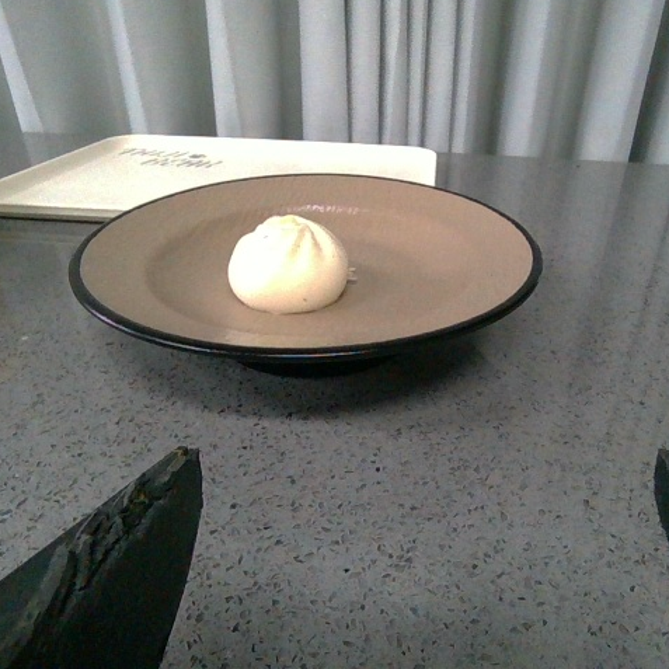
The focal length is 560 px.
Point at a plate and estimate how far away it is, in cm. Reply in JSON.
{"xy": [443, 262], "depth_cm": 30.1}
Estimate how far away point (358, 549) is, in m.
0.175
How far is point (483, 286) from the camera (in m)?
0.250
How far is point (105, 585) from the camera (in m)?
0.072
